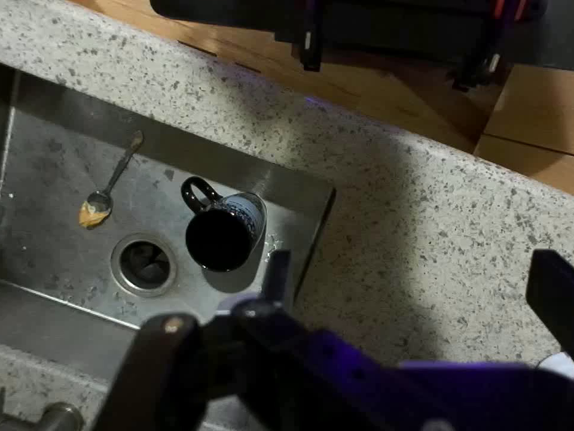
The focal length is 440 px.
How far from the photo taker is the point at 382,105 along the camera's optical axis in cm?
128.7

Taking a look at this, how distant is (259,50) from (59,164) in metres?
0.713

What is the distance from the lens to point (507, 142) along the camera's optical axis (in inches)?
38.41

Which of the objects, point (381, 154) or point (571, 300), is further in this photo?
point (381, 154)

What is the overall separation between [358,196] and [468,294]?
0.190 metres

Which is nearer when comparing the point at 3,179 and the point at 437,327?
the point at 437,327

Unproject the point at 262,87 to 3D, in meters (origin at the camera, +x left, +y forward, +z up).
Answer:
(0.028, 0.523, 0.151)

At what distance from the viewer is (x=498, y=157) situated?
0.999m

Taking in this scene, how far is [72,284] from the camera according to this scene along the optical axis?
0.814 m

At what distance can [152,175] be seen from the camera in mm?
742

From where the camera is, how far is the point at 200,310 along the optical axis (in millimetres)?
794

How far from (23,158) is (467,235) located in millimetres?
706

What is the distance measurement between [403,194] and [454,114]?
2.806ft

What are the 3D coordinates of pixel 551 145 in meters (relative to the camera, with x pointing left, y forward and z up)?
(-0.492, 0.776, 0.131)

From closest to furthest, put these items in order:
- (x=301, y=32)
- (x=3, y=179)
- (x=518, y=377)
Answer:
(x=518, y=377) → (x=301, y=32) → (x=3, y=179)

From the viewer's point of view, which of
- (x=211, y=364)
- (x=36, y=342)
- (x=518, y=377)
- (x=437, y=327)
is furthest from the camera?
(x=36, y=342)

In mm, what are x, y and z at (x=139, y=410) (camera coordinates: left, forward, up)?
(27, 84, -36)

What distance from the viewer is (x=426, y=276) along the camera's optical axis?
1.786ft

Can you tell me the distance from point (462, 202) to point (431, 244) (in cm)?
6.5

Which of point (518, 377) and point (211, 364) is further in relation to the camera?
point (211, 364)

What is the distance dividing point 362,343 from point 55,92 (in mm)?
608

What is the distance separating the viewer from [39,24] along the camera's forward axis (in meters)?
0.542

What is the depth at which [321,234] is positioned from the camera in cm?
55.5
